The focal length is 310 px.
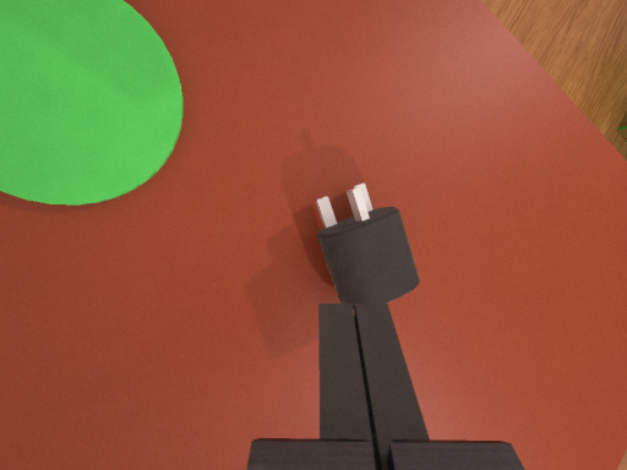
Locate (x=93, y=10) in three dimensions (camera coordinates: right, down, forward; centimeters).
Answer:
(-9.3, -9.5, 13.3)

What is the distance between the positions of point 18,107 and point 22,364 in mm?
110

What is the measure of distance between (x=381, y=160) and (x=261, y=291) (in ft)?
0.325

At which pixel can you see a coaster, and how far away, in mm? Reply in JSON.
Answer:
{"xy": [82, 100], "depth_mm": 134}

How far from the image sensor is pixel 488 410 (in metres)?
0.216

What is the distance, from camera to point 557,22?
116.7cm

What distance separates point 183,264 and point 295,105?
9.9 cm

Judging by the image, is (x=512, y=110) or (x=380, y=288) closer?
(x=380, y=288)

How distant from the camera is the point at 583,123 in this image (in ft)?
0.727

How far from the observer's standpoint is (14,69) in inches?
4.98

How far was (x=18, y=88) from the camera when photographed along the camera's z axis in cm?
12.7

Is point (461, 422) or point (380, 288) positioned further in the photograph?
point (461, 422)

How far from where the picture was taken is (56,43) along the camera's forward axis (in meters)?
0.130

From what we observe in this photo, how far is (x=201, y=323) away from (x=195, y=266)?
0.029 metres

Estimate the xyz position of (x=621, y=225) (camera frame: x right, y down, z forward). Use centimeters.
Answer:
(23.6, -0.7, 24.0)

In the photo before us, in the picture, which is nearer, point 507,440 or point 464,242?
point 464,242

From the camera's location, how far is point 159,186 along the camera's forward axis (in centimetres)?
14.8

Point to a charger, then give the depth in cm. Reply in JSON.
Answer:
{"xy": [366, 251], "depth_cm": 14.5}

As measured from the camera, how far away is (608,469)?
25.7 centimetres
